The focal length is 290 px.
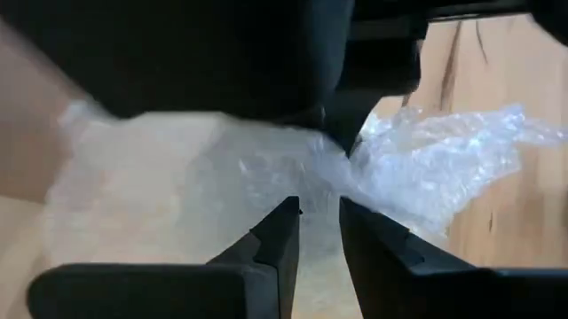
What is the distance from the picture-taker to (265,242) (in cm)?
7.1

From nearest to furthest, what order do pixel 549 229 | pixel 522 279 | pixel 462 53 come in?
pixel 522 279, pixel 549 229, pixel 462 53

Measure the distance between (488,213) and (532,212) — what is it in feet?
0.115

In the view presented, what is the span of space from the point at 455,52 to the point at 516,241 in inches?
7.31

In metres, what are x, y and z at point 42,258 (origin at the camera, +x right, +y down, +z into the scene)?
(-0.214, 0.084, 0.249)

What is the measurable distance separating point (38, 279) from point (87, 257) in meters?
0.252

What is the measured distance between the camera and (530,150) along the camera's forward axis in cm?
24.9

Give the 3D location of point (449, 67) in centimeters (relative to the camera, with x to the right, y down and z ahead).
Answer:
(16.2, -9.5, 28.3)

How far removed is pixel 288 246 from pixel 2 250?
315mm

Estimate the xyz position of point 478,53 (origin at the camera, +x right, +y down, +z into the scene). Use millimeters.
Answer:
(193, -110, 286)

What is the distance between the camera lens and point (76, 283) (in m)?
0.037

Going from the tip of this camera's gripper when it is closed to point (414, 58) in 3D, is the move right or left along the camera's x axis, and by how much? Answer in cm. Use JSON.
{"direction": "right", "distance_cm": 3.1}

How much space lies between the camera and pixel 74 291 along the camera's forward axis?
0.124ft

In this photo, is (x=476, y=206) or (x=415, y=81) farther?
(x=476, y=206)

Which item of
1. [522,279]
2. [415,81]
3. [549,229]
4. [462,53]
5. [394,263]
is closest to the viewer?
[522,279]

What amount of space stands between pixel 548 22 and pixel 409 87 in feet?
0.119

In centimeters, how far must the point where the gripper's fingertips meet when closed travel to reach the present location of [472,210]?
19.3

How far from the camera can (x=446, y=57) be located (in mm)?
287

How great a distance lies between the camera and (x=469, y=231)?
0.757 feet

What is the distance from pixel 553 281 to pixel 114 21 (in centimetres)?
6.4

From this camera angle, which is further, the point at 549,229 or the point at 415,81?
the point at 549,229

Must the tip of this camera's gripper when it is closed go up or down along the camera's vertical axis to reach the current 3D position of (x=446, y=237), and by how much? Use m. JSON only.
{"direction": "down", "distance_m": 0.041}

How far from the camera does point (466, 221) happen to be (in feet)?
0.767

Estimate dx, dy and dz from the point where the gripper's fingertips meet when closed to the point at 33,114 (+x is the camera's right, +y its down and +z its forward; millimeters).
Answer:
(-223, -60, 129)

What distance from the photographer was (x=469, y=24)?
299mm

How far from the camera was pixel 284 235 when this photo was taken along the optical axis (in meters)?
0.076

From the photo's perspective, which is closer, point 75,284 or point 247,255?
point 75,284
